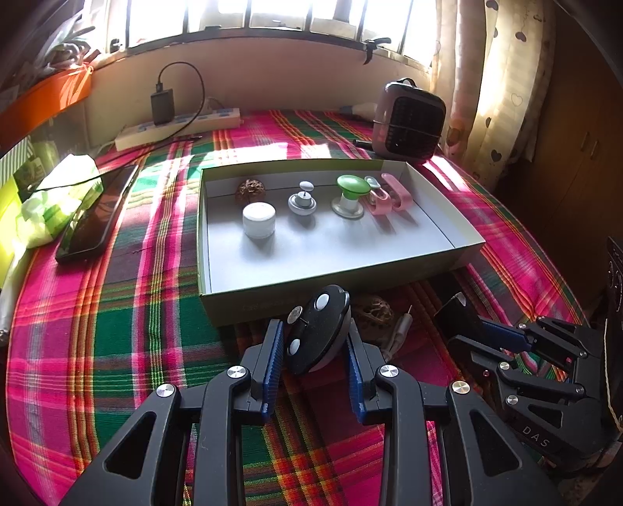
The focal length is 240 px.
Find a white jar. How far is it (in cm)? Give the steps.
Location: (259, 220)
Endpoints: (242, 221), (275, 221)
Size in pixels = 275 − 242 = 33 px
Actual size ≈ 2.7 cm
Distance = focal length × actual size ÷ size in pixels = 240 × 2.7 ÷ 33 = 19.6 cm
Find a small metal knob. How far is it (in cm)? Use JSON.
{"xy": [303, 201], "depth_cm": 21.0}
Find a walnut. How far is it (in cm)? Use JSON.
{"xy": [250, 190], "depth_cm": 20.3}
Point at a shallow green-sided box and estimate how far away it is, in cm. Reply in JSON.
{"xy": [273, 302], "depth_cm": 13.7}
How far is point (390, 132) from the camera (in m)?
0.314
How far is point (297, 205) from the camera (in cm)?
21.1
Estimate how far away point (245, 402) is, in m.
0.068
